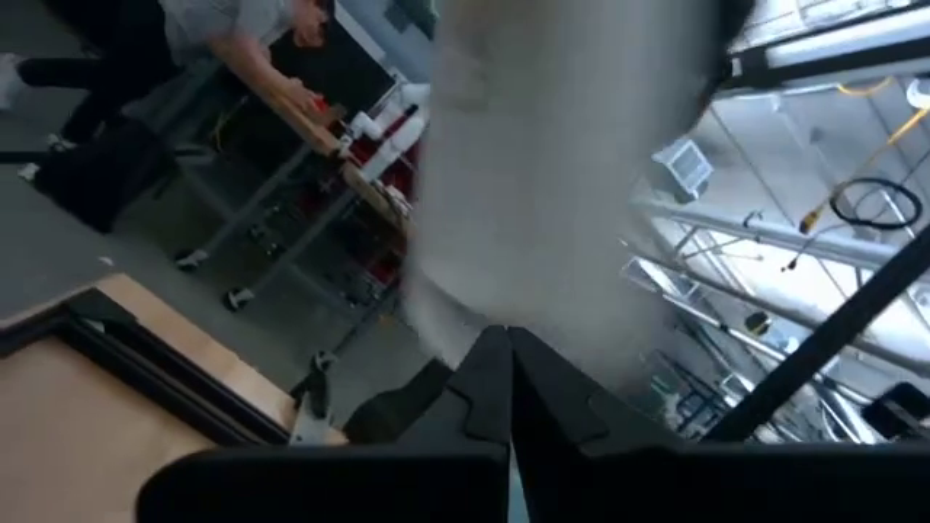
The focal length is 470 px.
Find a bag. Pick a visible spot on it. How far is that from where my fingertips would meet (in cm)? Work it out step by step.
Where the fingertips would meet: at (511, 347), depth ≈ 11.0 cm
Bag: at (95, 176), depth ≈ 204.2 cm
Ahead = object depth − fingertip depth = 204.2 − 11.0 = 193.2 cm
Right of the fingertips ≈ -164.7 cm
Down from the fingertips ≈ -41.1 cm
Distance = √(ahead² + right² + down²) = √(193.2² + (-164.7)² + (-41.1)²) = 257.2 cm
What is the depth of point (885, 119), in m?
2.39
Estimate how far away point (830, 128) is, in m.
2.71
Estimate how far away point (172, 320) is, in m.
0.64
